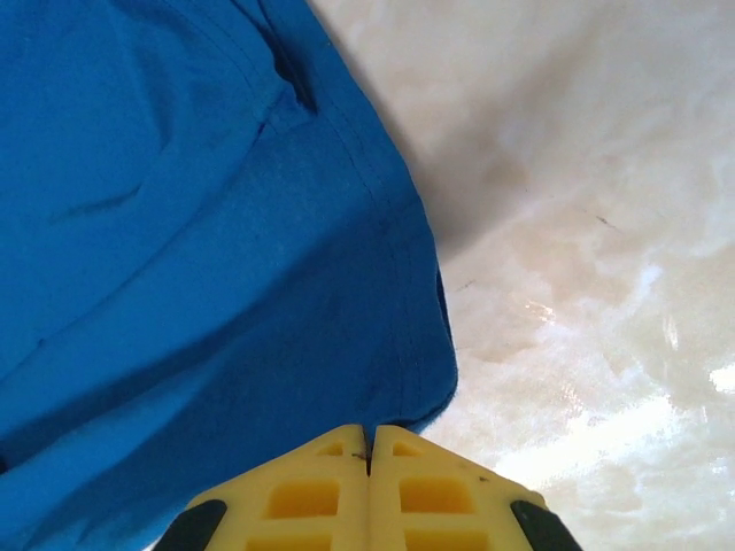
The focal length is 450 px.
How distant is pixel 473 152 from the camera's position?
15.3cm

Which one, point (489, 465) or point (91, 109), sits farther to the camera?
point (91, 109)

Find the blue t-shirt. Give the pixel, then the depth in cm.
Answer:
(172,230), 21.3 cm

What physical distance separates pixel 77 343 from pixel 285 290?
14.8cm

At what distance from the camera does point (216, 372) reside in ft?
0.722

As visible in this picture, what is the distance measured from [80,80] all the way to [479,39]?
187 millimetres

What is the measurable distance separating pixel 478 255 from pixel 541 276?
0.073ft

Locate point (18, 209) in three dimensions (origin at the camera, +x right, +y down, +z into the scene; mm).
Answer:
(-197, -40, 253)

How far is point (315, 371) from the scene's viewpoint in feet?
0.644

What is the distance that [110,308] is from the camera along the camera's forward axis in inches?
9.45

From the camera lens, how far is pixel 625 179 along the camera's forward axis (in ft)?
0.449

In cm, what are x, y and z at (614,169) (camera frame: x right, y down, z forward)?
(7.6, -3.4, 13.7)

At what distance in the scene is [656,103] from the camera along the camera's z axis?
0.424 ft

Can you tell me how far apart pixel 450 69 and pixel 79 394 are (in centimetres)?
26.9

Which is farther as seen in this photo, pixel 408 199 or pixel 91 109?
pixel 91 109

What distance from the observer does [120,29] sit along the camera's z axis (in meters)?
0.192

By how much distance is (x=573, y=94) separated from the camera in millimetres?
137

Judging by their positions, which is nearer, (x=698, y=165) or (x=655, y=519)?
(x=698, y=165)
